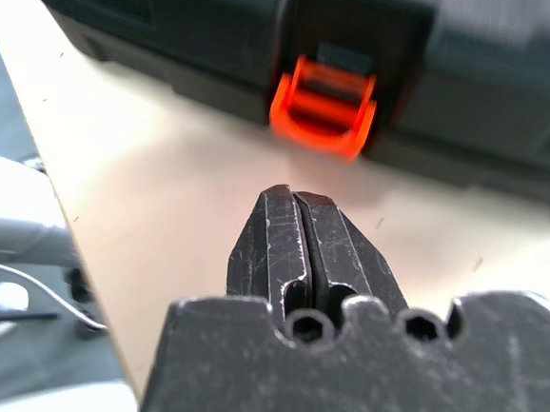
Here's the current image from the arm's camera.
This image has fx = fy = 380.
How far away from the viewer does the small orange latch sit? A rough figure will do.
4 inches
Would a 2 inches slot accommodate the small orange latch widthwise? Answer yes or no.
yes
